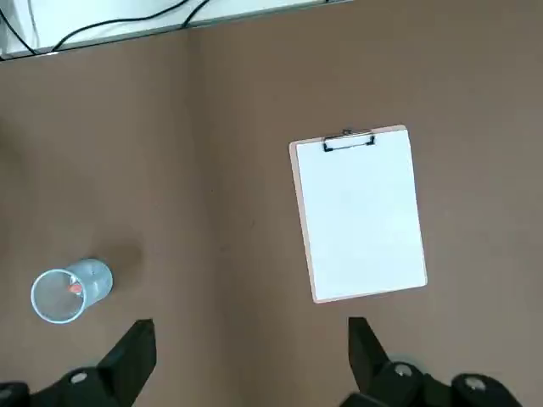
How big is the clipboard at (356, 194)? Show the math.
Actual span ≈ 31.5 cm
Edges: (347, 130), (372, 293)
Apparent span = √((372 − 347)² + (293 − 130)²) = 165 px
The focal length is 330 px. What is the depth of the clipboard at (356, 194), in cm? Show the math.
Depth = focal length × actual span / apparent span = 330 × 31.5 / 165 = 63.0 cm
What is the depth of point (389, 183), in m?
0.62
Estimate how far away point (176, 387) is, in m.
0.63
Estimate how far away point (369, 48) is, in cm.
61.1
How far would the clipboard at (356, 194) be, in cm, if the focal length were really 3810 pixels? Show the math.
Depth = focal length × actual span / apparent span = 3810 × 31.5 / 165 = 727.4 cm
